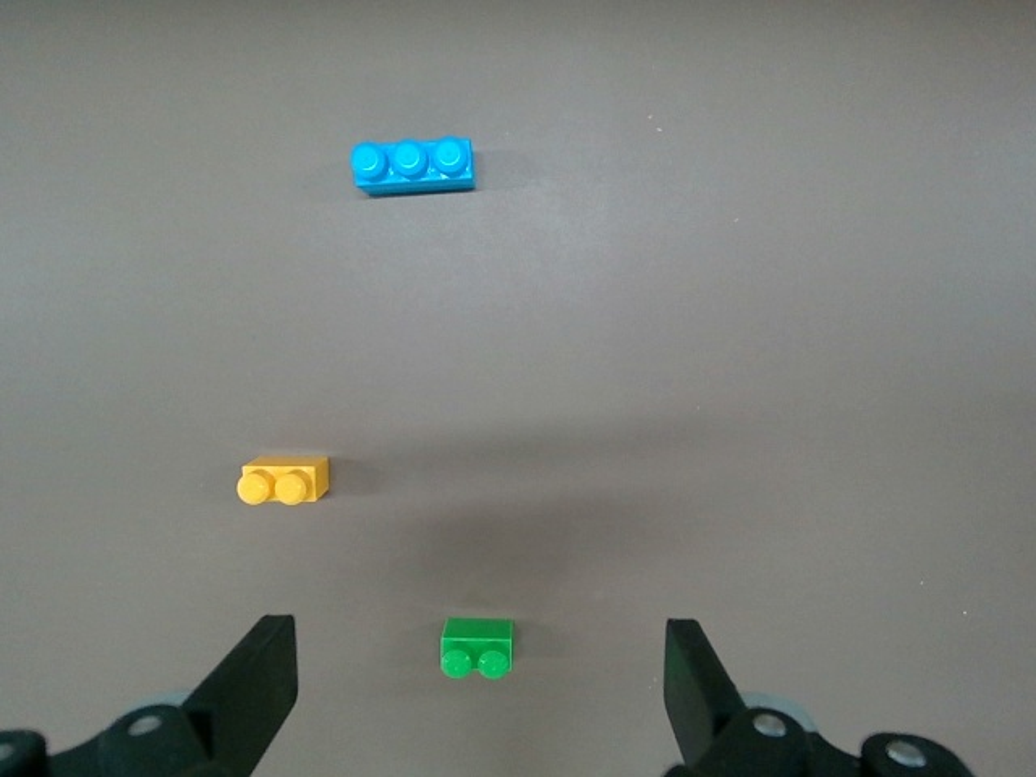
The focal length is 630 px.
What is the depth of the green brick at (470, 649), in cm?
55.9
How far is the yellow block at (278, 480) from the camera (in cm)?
51.4
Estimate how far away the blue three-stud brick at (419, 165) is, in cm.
49.4
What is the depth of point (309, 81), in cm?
52.3
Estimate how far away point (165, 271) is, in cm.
54.5
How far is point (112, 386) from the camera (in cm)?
55.9
